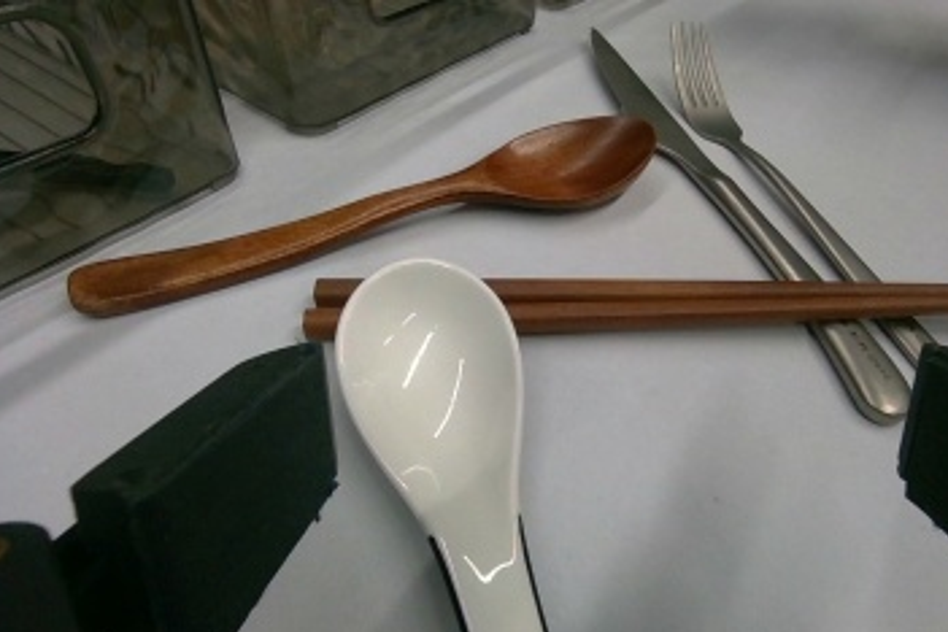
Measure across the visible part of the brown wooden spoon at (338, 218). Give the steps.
Real size ~ 18.0 cm
Opposite edges: (68, 281), (655, 146)
Apparent size = sqrt((655 - 68)**2 + (281 - 146)**2) = 602 px
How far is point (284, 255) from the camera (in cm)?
16.8
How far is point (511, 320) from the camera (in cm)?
16.2
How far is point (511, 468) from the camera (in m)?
0.129
